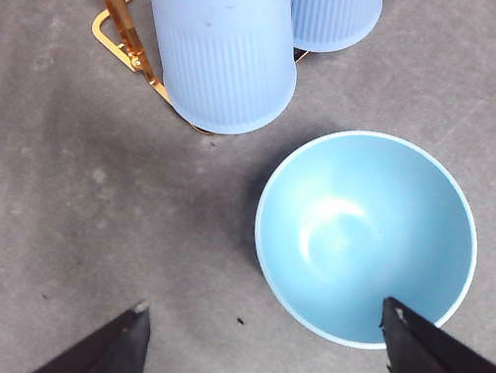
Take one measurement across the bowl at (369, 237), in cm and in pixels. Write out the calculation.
Actual size ≈ 12.3 cm
Edges: (265, 277), (465, 198)
Apparent size = √((465 − 265)² + (277 − 198)²) = 215 px
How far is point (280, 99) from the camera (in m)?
0.274
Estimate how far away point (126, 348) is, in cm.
10.5
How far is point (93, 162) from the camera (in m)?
0.317
